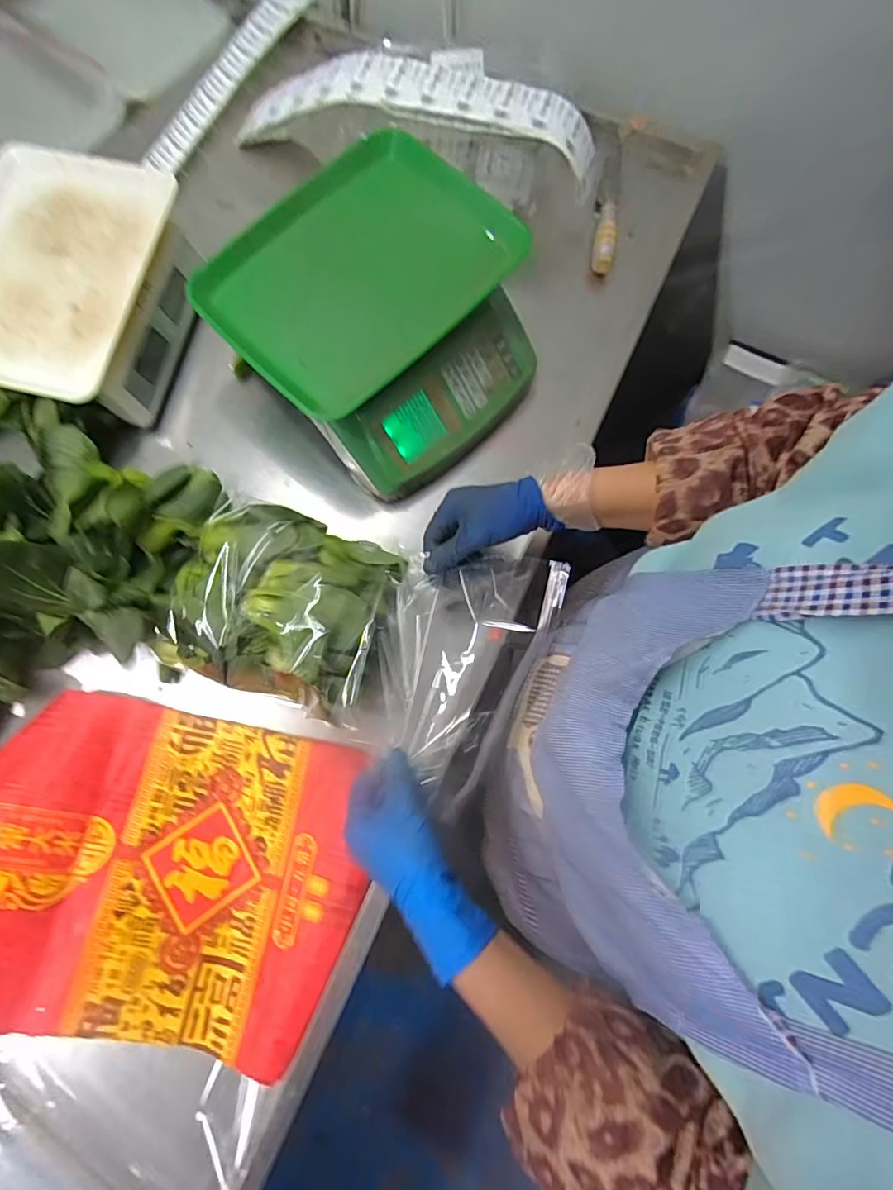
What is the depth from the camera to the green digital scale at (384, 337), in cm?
54.0
